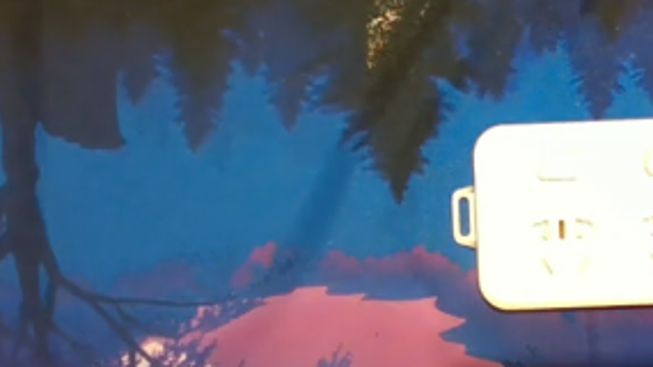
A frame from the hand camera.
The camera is 0.425 meters above the table.
